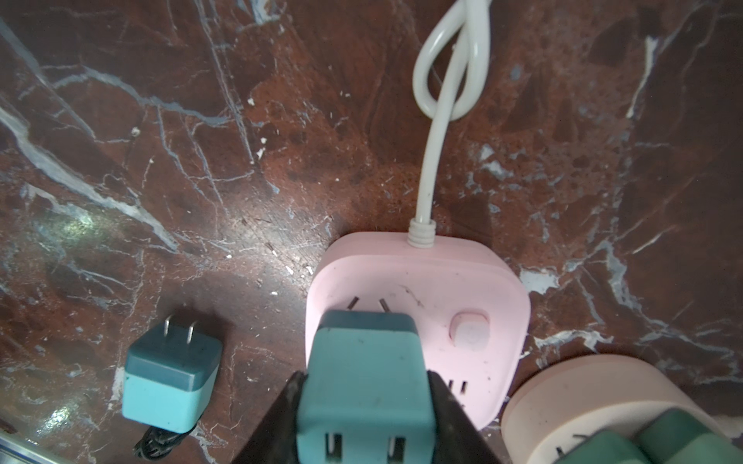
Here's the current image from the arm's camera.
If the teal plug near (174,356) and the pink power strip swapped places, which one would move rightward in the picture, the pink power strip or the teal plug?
the teal plug
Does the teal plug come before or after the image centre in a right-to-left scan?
after
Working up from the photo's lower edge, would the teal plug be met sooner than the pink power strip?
yes
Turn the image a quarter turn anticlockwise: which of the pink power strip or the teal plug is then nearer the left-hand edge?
the pink power strip
